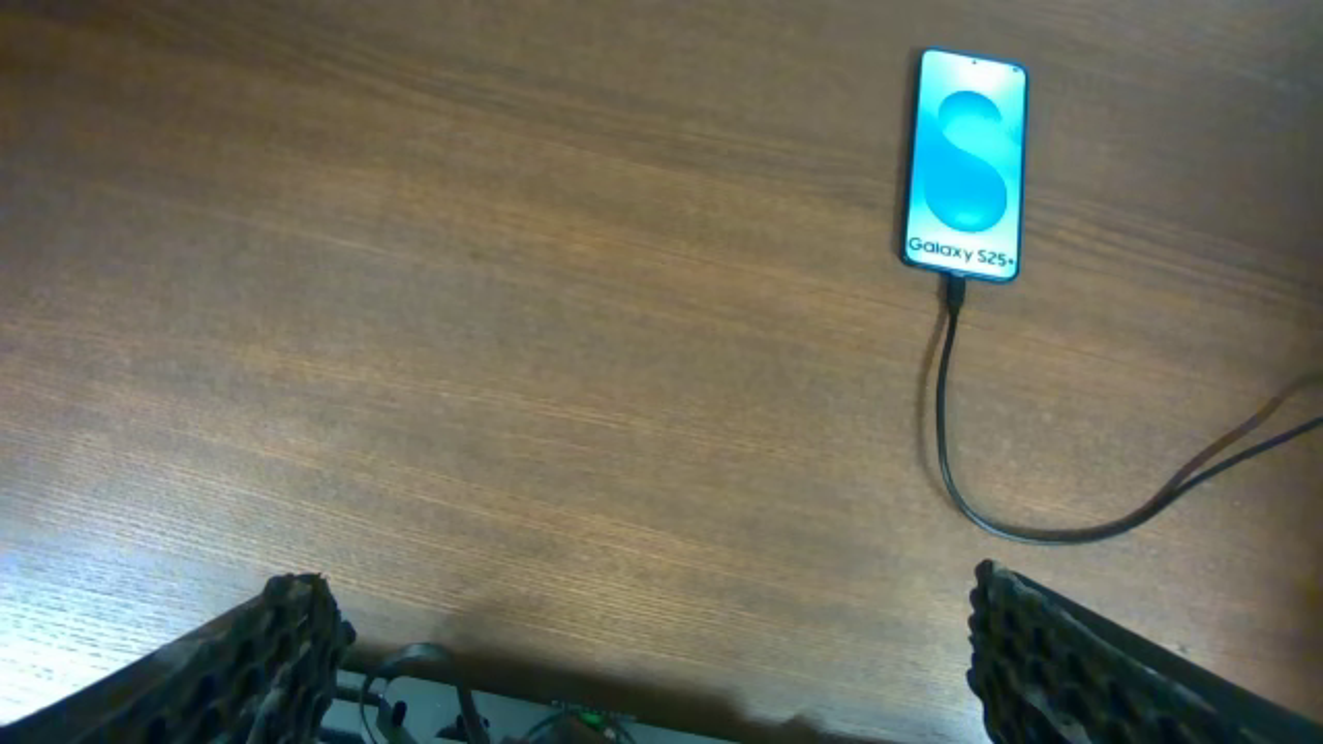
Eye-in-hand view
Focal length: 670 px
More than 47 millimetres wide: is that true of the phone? yes
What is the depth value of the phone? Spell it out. four hundred forty millimetres
